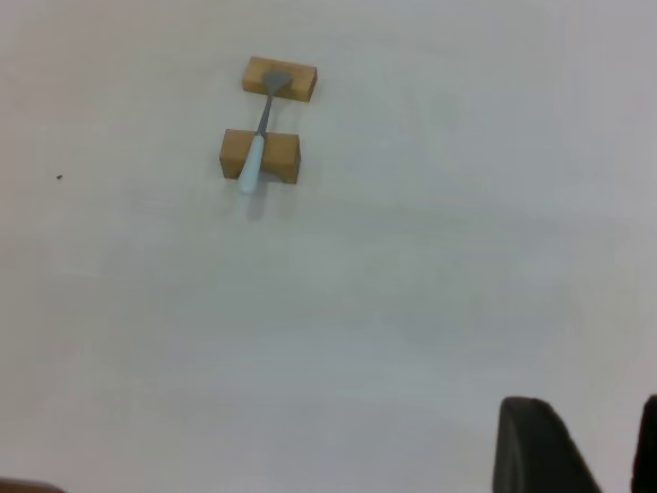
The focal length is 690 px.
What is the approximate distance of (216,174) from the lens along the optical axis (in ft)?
1.900

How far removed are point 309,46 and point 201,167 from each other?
16.7 cm

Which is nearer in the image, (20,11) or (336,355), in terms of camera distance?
(336,355)

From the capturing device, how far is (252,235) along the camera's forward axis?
0.548 meters

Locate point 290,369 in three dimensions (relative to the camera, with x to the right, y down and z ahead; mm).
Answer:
(-28, 88, 491)

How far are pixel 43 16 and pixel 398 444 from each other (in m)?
0.527

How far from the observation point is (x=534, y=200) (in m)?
0.566

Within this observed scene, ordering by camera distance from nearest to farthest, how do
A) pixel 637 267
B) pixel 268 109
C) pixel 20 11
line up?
pixel 637 267 < pixel 268 109 < pixel 20 11

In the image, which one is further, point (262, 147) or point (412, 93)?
point (412, 93)

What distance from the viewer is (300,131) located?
0.603m

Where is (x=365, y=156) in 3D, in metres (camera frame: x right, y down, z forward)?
(0.032, -0.077, 0.589)

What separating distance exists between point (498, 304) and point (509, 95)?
0.692 feet

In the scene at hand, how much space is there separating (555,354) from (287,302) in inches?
7.80

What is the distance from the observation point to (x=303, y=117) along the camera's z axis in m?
0.612

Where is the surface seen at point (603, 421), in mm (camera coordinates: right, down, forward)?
(187, 119, 474)

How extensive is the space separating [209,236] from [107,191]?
98 millimetres

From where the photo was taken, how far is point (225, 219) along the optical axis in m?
0.557

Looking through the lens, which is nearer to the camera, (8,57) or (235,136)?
(235,136)

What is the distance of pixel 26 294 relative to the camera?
1.712 feet

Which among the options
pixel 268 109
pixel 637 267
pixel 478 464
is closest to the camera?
pixel 478 464

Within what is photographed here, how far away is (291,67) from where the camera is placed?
626 mm

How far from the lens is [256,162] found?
1.776 ft

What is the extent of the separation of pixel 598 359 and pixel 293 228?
247mm
